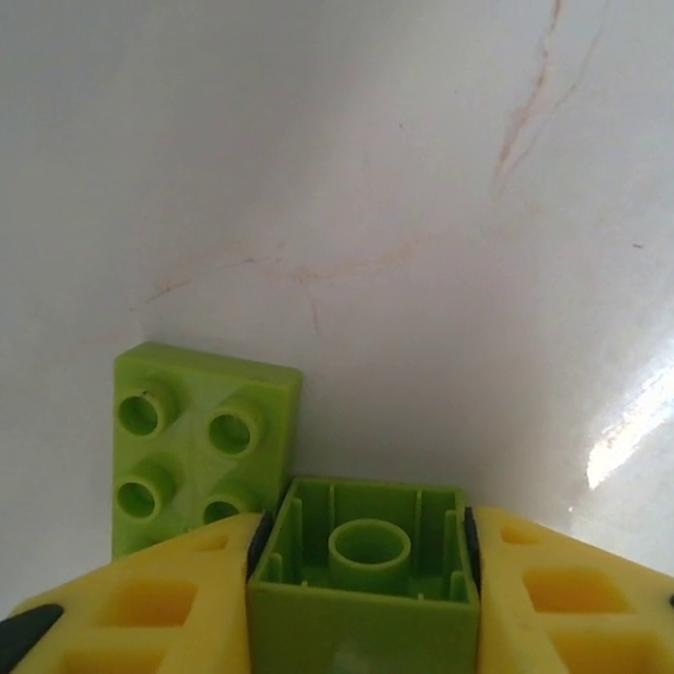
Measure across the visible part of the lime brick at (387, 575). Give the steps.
Physical span ≈ 2.9 cm
Endpoints: (252, 575), (471, 575)
Span in pixels = 471 − 252 = 219 px
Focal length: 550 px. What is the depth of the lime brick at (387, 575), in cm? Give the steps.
Distance from the camera = focal length × physical span / span in pixels = 550 × 2.9 / 219 = 7.3 cm
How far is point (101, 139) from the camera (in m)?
0.094
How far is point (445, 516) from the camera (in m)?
0.087
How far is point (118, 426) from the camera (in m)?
0.092
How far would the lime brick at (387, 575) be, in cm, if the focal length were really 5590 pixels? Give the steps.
Distance from the camera = focal length × physical span / span in pixels = 5590 × 2.9 / 219 = 74.0 cm
